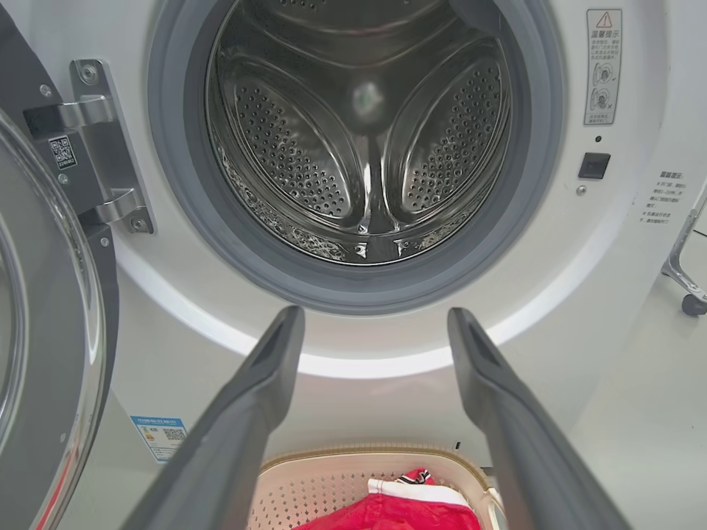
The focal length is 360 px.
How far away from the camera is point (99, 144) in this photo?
1.008ft

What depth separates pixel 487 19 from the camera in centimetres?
27.6

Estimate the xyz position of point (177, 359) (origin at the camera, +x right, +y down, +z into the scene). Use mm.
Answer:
(-205, 112, 430)

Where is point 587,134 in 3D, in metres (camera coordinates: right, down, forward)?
(0.188, -0.106, 0.276)

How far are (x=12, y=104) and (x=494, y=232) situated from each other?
359 millimetres

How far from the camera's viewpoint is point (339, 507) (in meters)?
0.446

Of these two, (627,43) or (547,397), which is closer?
(627,43)

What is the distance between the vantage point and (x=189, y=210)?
34.0 centimetres

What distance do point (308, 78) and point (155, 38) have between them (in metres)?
0.130

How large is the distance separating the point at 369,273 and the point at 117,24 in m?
0.281

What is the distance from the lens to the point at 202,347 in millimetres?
417

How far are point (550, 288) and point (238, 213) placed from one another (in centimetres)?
30.7

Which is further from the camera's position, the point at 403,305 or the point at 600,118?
the point at 403,305

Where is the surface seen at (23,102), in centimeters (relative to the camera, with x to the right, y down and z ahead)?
(-20.4, -10.1, 23.2)

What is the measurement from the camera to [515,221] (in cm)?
31.9

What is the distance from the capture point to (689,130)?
0.827ft

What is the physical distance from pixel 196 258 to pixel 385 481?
12.63 inches

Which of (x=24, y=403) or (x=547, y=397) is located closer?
(x=24, y=403)

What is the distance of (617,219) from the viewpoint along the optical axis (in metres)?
0.293

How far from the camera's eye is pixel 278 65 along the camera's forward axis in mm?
344

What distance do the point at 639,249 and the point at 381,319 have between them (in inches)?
10.12
